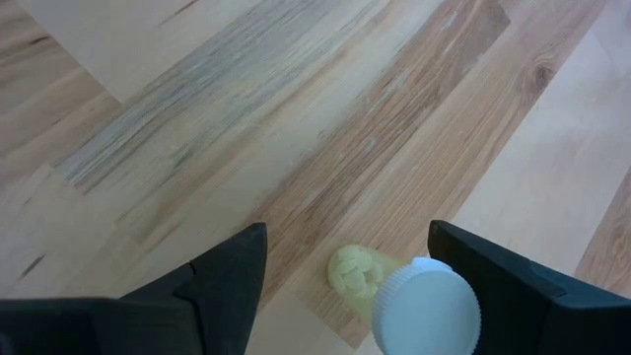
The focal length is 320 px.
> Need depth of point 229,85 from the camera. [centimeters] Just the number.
12.2
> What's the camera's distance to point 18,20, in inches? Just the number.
4.0
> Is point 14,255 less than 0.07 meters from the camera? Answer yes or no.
no
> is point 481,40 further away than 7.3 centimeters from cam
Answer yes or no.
yes
